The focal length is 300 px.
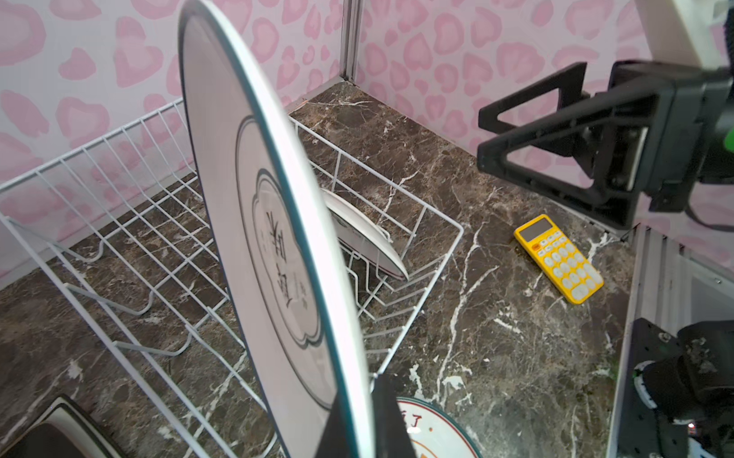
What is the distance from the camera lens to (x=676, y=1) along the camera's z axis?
0.469 ft

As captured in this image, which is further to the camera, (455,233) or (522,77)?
(522,77)

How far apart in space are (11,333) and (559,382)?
692mm

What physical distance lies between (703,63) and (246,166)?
0.22m

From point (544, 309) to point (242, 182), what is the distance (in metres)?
0.49

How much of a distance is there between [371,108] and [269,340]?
61.5cm

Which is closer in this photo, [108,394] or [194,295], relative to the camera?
[108,394]

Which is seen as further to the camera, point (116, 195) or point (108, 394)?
point (116, 195)

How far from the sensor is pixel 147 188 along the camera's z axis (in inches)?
19.55

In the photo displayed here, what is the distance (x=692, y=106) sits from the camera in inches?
5.17

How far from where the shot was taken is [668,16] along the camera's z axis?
0.495 feet

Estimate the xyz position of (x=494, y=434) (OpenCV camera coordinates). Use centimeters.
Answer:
(15.3, 23.0, 37.3)

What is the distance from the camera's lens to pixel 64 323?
371 mm

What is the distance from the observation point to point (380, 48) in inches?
28.25

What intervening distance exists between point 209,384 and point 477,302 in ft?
1.23

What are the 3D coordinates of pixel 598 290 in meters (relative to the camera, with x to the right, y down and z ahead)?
(0.383, 0.094, 0.508)

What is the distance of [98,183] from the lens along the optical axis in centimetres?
44.3

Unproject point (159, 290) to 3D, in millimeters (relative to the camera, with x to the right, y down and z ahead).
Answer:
(-280, 77, 408)

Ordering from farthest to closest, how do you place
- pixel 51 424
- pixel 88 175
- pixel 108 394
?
pixel 88 175
pixel 108 394
pixel 51 424

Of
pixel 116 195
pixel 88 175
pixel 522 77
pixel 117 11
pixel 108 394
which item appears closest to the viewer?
pixel 108 394

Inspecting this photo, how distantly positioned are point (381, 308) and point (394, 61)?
1.839ft

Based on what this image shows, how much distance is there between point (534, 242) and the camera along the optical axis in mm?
524

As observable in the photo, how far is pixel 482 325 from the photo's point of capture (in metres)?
0.45
